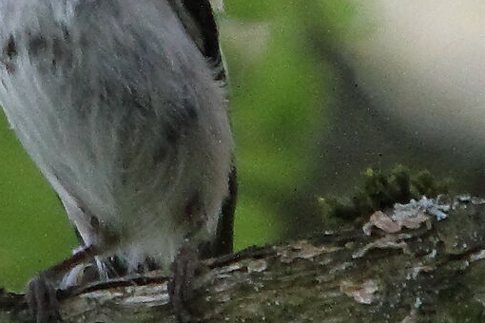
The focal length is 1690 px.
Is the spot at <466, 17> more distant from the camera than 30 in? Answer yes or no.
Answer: No.
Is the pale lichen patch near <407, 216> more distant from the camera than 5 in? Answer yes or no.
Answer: Yes.
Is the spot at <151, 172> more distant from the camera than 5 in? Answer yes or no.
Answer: Yes.
